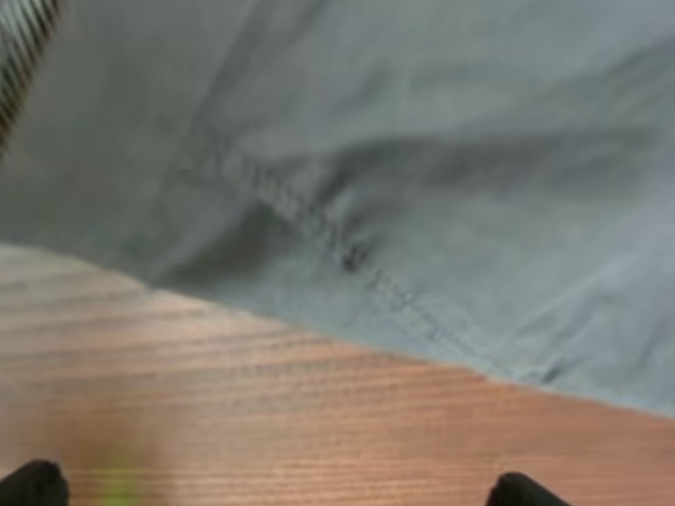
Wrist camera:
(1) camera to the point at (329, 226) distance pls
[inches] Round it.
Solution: ~7 in
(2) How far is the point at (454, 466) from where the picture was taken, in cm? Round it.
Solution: ~28 cm
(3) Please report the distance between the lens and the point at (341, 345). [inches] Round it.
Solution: ~8 in
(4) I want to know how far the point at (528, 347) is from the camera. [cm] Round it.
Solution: ~24 cm
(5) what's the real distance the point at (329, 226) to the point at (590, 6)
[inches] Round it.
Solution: ~3 in
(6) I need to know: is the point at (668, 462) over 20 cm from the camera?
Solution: yes
